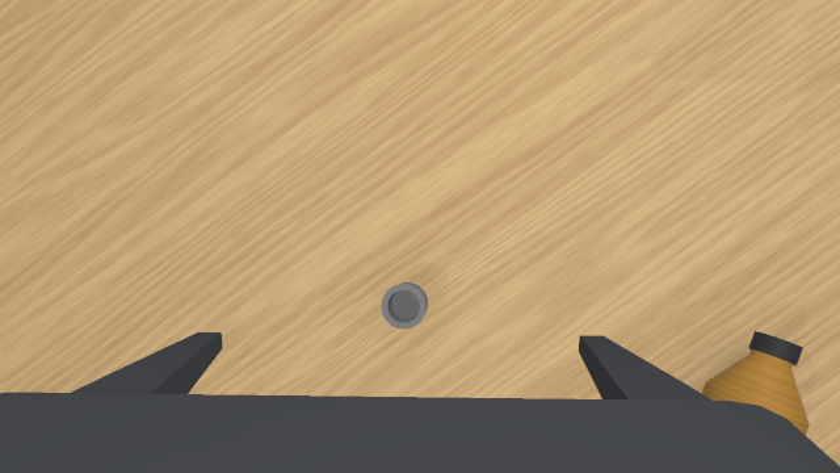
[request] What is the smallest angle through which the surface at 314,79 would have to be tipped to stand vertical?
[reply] 90°
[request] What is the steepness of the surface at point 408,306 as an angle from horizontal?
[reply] 0°
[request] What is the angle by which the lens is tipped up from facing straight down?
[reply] 4°
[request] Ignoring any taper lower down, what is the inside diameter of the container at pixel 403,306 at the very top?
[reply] 0.024m
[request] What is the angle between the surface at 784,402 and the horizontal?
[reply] 33°
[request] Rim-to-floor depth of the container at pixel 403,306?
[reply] 0.027m
